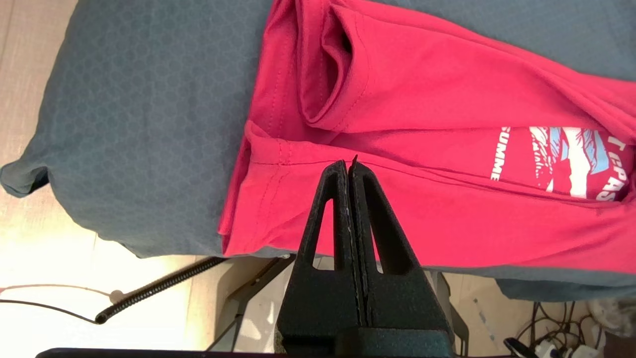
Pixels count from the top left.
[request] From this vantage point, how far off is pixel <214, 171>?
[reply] Approximately 20.7 cm.
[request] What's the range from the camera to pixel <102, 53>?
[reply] Approximately 18.9 cm.
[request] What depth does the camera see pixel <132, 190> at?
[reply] Approximately 20.5 cm.
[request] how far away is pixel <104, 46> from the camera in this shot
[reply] Approximately 18.9 cm.
